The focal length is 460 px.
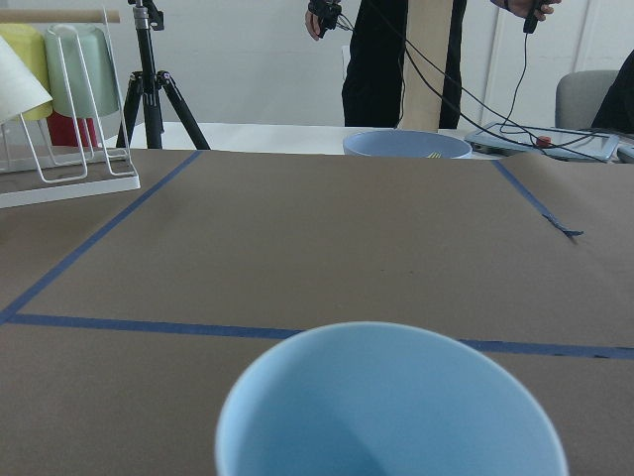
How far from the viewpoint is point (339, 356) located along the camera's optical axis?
0.457 feet

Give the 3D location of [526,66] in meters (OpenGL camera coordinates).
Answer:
(1.040, 0.864, -2.288)

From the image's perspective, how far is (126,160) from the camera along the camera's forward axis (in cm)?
57.9

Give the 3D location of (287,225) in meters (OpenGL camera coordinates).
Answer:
(-0.027, 0.014, -0.416)

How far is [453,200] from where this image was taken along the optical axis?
47.8cm

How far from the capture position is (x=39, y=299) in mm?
302

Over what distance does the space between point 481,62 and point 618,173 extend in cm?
195.4

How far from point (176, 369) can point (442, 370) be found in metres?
0.161

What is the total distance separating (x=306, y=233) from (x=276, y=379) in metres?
0.271

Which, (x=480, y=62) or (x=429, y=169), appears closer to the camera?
(x=429, y=169)

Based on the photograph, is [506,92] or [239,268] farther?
[506,92]

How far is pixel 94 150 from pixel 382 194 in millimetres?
372

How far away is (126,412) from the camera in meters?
0.219

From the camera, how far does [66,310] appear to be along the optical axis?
29.2 cm

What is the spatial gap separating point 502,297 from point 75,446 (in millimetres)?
261

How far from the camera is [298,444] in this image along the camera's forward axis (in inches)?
5.60

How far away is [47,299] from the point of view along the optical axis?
302 mm

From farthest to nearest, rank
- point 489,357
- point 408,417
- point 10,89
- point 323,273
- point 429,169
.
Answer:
1. point 429,169
2. point 10,89
3. point 323,273
4. point 489,357
5. point 408,417

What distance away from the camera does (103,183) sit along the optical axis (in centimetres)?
48.0

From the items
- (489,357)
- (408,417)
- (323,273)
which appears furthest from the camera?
(323,273)

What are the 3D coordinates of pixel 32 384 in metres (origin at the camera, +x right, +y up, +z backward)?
(-0.145, -0.073, -0.234)

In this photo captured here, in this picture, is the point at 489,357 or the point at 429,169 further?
the point at 429,169

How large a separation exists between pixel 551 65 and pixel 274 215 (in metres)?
2.355
